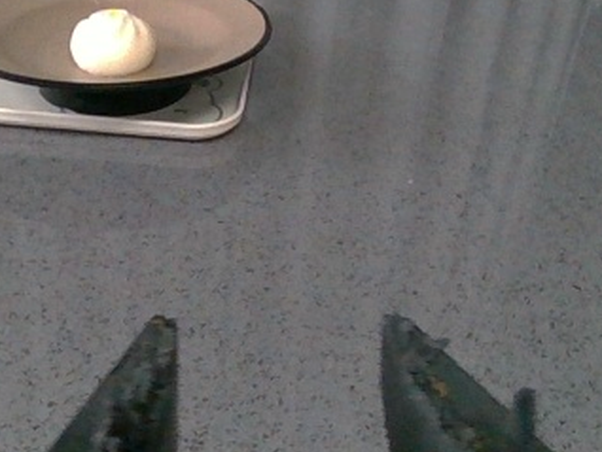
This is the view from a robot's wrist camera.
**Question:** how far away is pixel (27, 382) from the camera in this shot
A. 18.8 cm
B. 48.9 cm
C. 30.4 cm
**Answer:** C

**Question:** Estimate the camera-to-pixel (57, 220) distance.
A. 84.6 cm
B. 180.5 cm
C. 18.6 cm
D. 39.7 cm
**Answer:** D

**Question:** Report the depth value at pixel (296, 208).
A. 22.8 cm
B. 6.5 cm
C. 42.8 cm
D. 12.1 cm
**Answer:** C

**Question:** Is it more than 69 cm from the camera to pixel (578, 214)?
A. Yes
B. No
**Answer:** B

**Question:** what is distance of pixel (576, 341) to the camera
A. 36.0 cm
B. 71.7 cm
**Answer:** A

